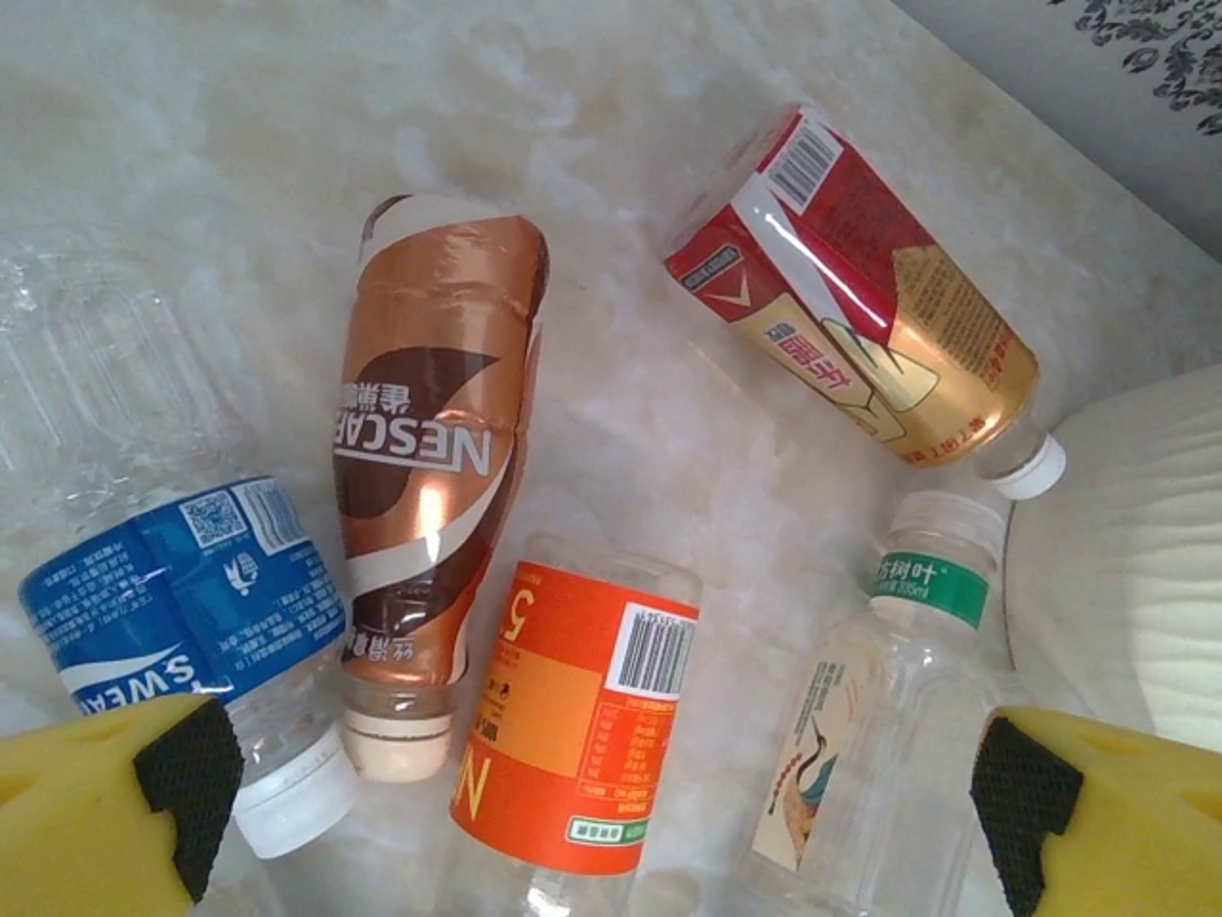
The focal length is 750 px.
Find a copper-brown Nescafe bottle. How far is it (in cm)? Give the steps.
Location: (430, 478)
Edges: (384, 780), (462, 201)
Size in pixels = sqrt((462 - 384)^2 + (780 - 201)^2) = 584 px
Physical size ≈ 16.2 cm
Depth = focal length * physical size / size in pixels = 750 * 16.2 / 584 = 20.8 cm
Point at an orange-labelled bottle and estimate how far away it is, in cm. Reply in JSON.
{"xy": [573, 726], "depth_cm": 20.0}
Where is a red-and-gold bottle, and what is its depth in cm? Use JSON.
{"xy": [858, 287], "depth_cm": 25.5}
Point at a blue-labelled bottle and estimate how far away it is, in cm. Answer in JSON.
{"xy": [182, 595], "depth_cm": 16.9}
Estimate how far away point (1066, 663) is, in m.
0.312
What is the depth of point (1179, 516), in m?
0.276
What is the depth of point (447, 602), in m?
0.213
